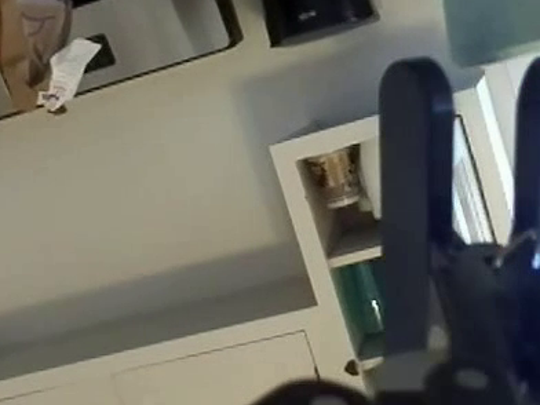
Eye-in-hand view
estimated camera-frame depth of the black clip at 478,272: 0.16 metres
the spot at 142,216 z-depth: 2.41 metres
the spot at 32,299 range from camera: 2.53 metres
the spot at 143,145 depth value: 2.38 metres
